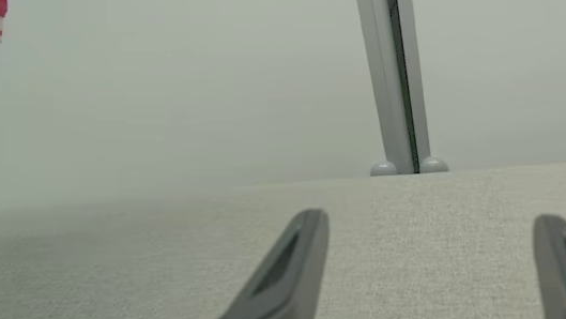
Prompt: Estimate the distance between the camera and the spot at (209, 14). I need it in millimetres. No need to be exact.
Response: 721 mm

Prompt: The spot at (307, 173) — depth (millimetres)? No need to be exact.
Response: 773 mm

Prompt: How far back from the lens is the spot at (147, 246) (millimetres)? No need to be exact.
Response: 406 mm

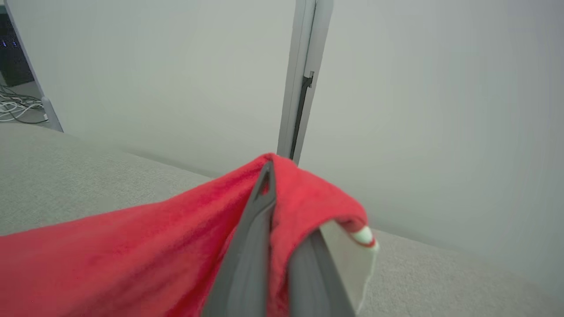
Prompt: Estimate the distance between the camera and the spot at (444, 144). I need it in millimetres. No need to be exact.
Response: 445 mm

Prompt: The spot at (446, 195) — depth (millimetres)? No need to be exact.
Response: 498 mm

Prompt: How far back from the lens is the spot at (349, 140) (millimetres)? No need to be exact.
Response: 502 mm

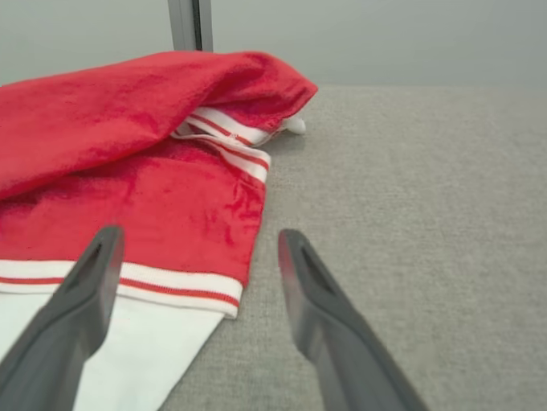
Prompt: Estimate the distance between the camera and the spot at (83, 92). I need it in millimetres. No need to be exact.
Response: 234 mm

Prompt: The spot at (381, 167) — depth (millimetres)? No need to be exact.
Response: 262 mm

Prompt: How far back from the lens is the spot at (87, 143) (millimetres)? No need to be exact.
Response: 215 mm

